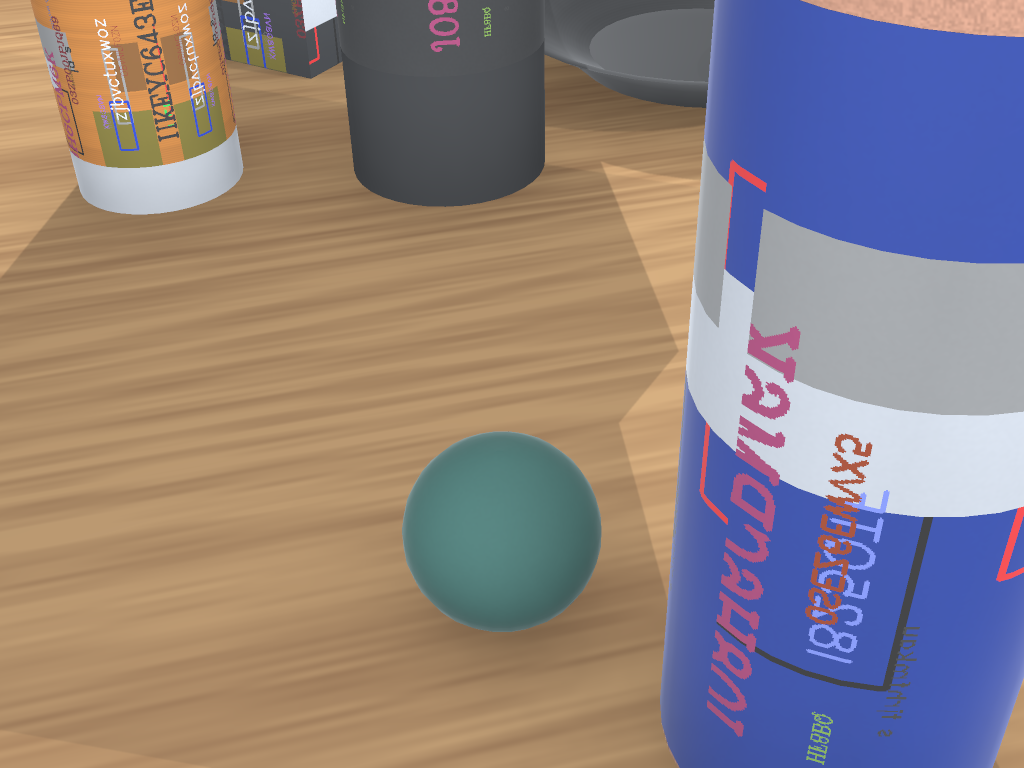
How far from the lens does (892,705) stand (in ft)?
0.51

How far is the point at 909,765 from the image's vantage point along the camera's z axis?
16.4cm

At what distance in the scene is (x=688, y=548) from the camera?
167mm

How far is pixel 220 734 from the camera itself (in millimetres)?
204

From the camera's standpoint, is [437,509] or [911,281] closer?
[911,281]

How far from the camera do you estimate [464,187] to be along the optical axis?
0.35 meters

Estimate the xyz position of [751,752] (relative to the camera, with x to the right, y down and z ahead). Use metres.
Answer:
(0.034, 0.052, 0.172)

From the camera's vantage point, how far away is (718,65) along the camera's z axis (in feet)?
0.43

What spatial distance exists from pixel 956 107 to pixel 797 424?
0.04m

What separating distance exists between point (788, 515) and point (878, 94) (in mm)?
54

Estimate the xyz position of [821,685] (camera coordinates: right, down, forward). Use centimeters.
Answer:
(4.0, 3.9, 15.7)

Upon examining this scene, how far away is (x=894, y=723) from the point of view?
6.24 inches

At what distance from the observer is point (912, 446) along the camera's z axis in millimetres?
132

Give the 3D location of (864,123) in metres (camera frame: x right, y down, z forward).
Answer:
(0.033, -0.025, 0.114)

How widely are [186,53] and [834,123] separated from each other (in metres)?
0.26

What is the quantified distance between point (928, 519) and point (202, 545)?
0.15 meters

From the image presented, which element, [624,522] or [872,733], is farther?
[624,522]

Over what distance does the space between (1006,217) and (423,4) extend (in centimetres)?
23.3

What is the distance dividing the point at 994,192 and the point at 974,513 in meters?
0.04

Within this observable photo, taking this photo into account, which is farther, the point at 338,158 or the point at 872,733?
the point at 338,158

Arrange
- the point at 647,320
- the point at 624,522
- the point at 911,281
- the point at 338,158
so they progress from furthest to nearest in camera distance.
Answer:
the point at 338,158
the point at 647,320
the point at 624,522
the point at 911,281

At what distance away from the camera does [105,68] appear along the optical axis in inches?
12.93

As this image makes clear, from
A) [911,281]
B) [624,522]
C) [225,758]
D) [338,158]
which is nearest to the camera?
[911,281]
